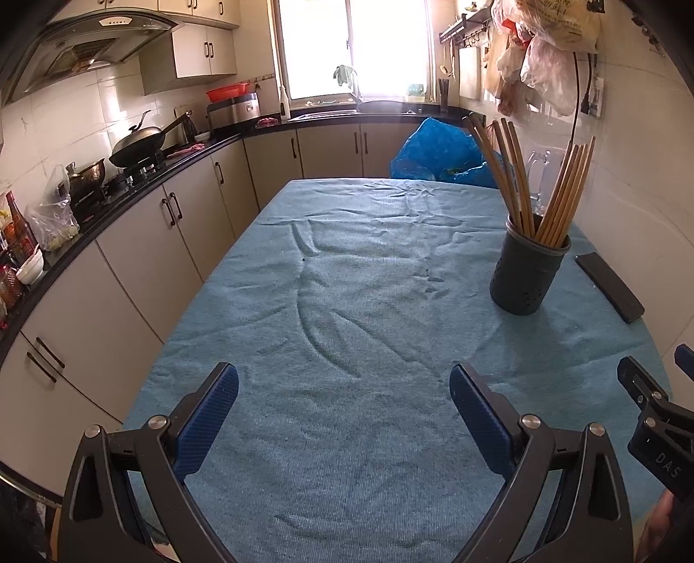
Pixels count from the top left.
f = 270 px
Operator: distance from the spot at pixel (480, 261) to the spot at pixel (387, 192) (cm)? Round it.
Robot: Around 27 cm
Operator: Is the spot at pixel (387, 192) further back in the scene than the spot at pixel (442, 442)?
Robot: Yes
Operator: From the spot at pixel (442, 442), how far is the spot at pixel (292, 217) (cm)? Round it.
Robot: Around 43 cm
